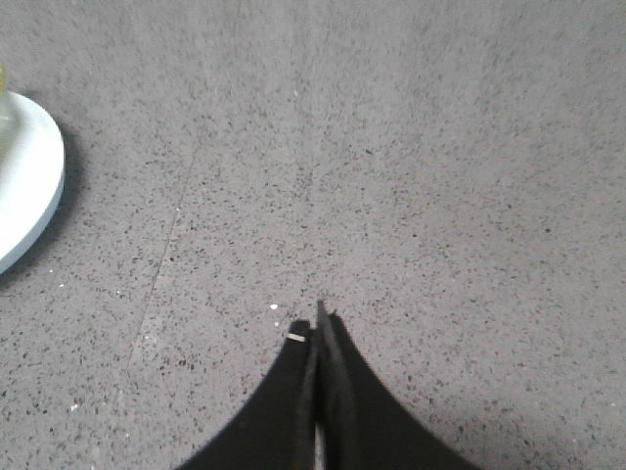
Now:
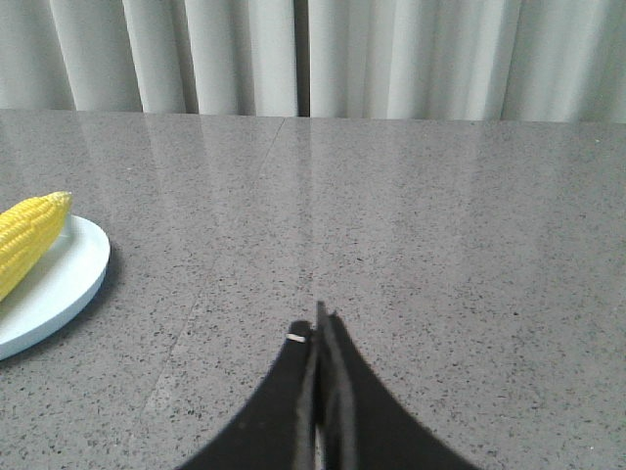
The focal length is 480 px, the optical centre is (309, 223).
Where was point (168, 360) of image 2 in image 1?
[152, 296]
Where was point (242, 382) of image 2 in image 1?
[236, 324]
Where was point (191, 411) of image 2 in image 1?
[182, 361]
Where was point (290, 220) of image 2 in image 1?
[283, 90]
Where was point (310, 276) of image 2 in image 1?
[310, 178]
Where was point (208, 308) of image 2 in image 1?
[192, 225]
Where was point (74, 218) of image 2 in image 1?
[13, 95]
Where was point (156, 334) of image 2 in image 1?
[134, 260]
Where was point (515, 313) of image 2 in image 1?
[548, 230]
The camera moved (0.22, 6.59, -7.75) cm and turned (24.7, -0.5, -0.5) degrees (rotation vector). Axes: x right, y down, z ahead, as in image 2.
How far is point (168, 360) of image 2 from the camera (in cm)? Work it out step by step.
Same point in image 1: (152, 296)
Lens distortion: small
Without the rotation = (152, 296) rotated by (-24.7, 0.5, 0.5) degrees = (127, 536)
Shift in y = 536 - 360 = 176 px
Pixels from centre = 536 - 223 = 313 px
Depth = (focal length × move down - pixels from centre × move ahead) / shift = (480 × 6.59 - 313 × (-7.75)) / 176 = (3163.2 - (-2425.75)) / 176 = 5588.95 / 176 = 31.8 cm
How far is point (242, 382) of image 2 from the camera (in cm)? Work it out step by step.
Same point in image 1: (236, 324)
Lens distortion: small
Without the rotation = (236, 324) rotated by (-24.7, 0.5, 0.5) degrees = (223, 578)
Shift in y = 578 - 382 = 196 px
Pixels from centre = 578 - 223 = 355 px
Depth = (focal length × move down - pixels from centre × move ahead) / shift = (480 × 6.59 - 355 × (-7.75)) / 196 = (3163.2 - (-2751.25)) / 196 = 5914.45 / 196 = 30.2 cm
